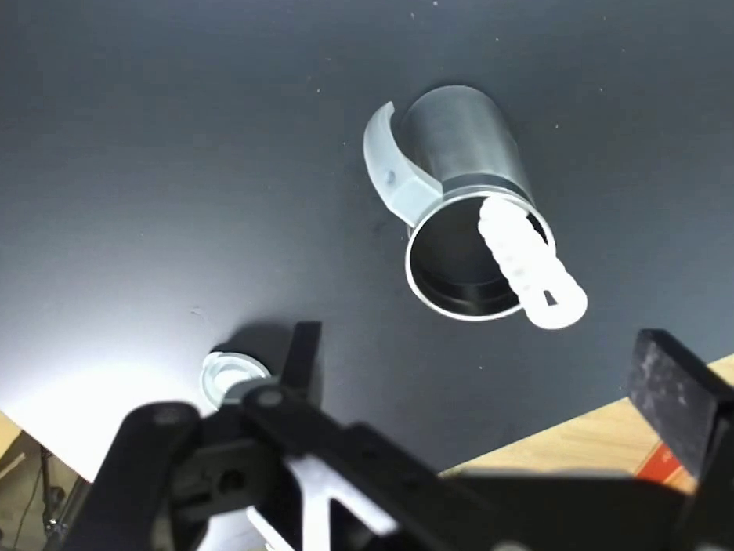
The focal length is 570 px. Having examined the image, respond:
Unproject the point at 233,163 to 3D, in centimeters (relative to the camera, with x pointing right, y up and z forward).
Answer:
(-12.7, 10.7, 55.0)

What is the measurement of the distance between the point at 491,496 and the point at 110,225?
58.4cm

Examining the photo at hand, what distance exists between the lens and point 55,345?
0.675m

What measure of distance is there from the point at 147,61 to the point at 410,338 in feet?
1.244

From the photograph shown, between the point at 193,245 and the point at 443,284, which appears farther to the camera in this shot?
the point at 193,245

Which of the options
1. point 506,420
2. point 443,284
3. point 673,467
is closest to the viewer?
point 443,284

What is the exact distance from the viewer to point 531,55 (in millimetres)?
488

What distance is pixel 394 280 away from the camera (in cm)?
60.7

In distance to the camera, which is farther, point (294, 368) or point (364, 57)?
point (364, 57)

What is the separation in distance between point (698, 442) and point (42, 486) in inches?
82.87

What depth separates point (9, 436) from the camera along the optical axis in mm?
1458

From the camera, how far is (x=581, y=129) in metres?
0.517

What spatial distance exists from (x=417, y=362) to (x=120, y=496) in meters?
0.586

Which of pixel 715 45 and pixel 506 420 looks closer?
pixel 715 45

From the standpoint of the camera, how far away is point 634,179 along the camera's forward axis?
1.764ft

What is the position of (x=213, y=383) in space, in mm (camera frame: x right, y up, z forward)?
(-180, -127, 672)

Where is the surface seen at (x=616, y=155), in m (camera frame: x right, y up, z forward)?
(0.229, 0.110, 0.527)

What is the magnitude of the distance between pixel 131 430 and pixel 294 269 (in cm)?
50.6

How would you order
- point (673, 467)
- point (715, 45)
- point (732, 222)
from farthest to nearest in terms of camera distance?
point (673, 467)
point (732, 222)
point (715, 45)

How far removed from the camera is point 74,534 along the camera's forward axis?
3.14 inches

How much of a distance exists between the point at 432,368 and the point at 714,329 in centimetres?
30.6

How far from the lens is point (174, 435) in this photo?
0.332ft

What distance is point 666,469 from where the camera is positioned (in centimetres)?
160.7
